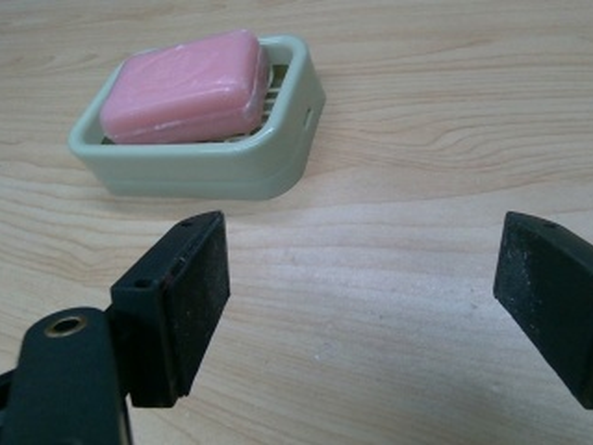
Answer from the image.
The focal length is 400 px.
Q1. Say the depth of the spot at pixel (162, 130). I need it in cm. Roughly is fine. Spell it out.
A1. Twenty centimetres

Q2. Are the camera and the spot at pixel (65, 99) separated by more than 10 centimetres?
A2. Yes

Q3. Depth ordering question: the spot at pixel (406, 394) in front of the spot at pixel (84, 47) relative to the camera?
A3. Yes

